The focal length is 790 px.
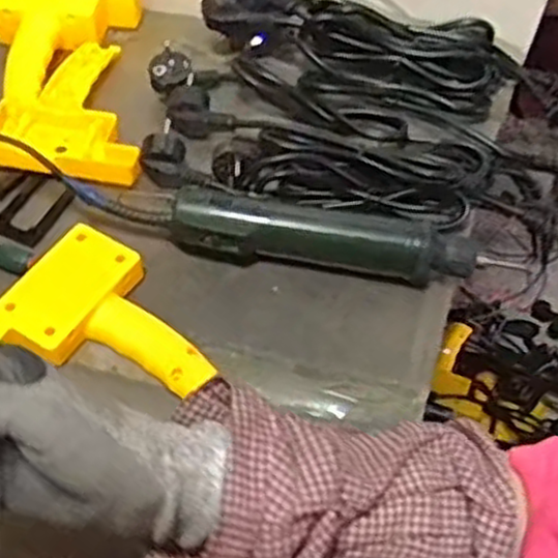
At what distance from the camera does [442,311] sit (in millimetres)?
576

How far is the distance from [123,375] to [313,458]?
0.205m

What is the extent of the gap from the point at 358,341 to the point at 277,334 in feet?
0.181

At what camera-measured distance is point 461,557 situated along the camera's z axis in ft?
1.292

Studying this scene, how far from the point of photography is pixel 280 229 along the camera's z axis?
0.567 meters

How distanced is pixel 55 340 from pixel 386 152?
283 millimetres

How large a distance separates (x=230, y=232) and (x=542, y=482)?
0.271 metres

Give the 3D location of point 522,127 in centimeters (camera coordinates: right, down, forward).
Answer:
(20.2, -12.5, 71.6)

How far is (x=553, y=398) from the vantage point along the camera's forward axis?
4.510 feet

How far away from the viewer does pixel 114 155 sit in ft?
2.034

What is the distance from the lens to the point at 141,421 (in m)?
0.336

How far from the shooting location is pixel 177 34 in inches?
29.34

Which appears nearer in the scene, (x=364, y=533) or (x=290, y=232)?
(x=364, y=533)

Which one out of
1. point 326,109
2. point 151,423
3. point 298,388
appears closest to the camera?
point 151,423

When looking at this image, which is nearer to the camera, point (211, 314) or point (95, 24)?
point (211, 314)

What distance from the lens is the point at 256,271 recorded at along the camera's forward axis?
58.2cm

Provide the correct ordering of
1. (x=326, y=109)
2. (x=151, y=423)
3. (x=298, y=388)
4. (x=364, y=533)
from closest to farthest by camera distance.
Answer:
(x=151, y=423) < (x=364, y=533) < (x=298, y=388) < (x=326, y=109)

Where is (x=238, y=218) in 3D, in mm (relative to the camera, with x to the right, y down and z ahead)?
(-30, -42, 570)

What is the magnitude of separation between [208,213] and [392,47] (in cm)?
23.2

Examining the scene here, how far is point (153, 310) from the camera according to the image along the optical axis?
1.839 feet

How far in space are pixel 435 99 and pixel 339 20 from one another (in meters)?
0.103

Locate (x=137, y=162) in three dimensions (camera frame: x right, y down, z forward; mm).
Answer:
(-111, -90, 618)
